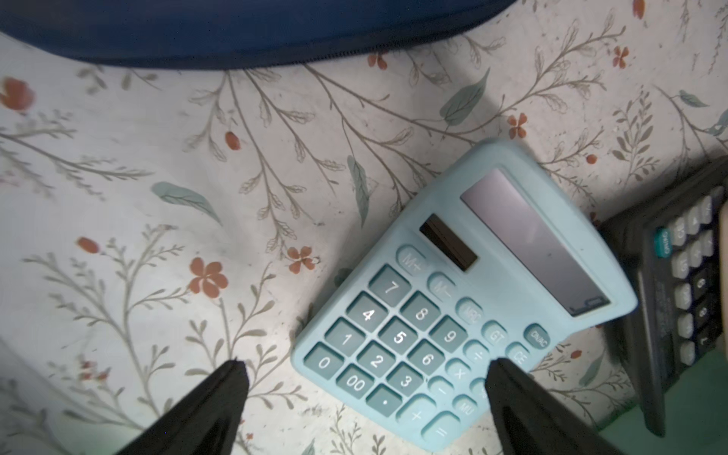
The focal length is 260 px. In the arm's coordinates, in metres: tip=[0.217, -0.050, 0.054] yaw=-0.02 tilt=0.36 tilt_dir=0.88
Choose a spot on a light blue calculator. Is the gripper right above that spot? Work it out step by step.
Light blue calculator: at (491, 272)
Going straight down, the gripper lands at: (348, 324)
Offset right in the image ≈ 0.069 m
Offset up in the image ≈ 0.024 m
Image right, in the arm's axes = (cos(yaw), sin(yaw)) = (cos(-0.02), sin(-0.02)) = (1.000, -0.020)
Image up, in the arm's axes = (-sin(yaw), cos(yaw)) = (0.020, 1.000)
Move = offset right × image right + offset up × image up = 0.069 × (1.000, -0.020) + 0.024 × (0.020, 1.000) = (0.069, 0.023) m
Target = tip + move = (0.217, -0.050) + (0.069, 0.023) = (0.286, -0.027) m
Distance to move = √(0.069² + 0.023²) = 0.073 m
Lined up (within 0.02 m)? 0.073 ≥ 0.02, so no
